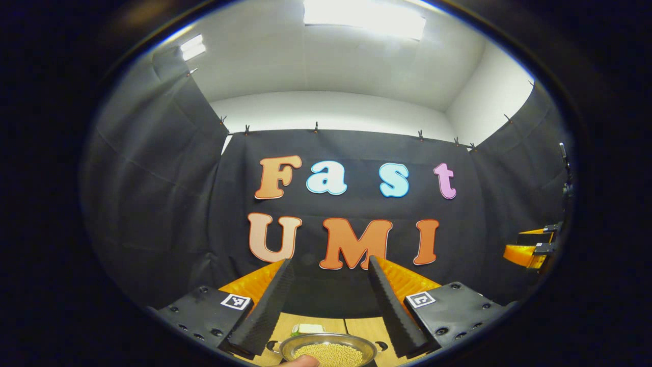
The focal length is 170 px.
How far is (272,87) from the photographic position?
205.7 centimetres

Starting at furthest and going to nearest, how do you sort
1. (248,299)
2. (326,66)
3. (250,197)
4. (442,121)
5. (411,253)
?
(442,121) → (326,66) → (250,197) → (411,253) → (248,299)

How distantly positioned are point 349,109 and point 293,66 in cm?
108.6

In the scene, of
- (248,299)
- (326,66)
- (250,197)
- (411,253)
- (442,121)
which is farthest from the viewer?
(442,121)

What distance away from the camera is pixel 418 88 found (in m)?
1.787

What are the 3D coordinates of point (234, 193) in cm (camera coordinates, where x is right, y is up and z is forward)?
(-54.5, -6.2, 87.0)

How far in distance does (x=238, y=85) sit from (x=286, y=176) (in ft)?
7.688

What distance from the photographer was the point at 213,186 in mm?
842

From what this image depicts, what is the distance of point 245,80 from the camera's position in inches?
71.32

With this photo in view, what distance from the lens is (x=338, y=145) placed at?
0.972 m

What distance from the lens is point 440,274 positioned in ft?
2.049

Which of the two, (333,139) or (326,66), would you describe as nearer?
(333,139)

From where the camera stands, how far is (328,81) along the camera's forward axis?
1.960 meters

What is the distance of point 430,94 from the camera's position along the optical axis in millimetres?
1813

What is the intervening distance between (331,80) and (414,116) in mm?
1404

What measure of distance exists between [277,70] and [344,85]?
3.343 feet

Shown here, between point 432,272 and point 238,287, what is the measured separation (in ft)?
3.239

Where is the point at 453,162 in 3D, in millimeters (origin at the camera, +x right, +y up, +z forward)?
(906, 172, 881)

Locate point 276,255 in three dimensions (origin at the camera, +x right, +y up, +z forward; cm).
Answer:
(-25.7, -42.4, 75.4)

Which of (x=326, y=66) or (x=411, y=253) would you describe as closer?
(x=411, y=253)

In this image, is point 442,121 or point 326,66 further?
point 442,121

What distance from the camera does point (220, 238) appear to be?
0.760 meters

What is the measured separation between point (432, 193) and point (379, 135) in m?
0.538
